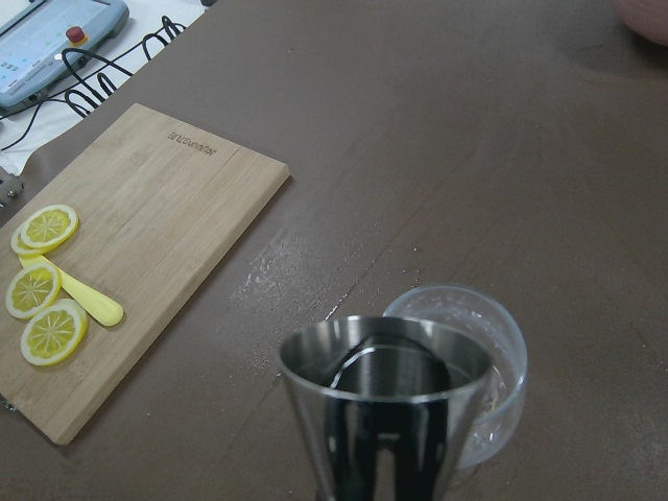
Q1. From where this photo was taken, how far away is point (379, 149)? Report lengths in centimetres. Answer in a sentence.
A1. Seen from the camera, point (379, 149) lies at a depth of 52.5 centimeters.

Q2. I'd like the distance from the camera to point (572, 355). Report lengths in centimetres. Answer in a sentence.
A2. From the viewpoint of this photo, point (572, 355) is 38.2 centimeters away.

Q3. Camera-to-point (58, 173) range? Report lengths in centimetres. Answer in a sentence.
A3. Point (58, 173) lies at roughly 56.9 centimeters from the camera.

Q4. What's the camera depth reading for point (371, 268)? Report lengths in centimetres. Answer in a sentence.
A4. Point (371, 268) sits 45.0 centimeters from the camera.

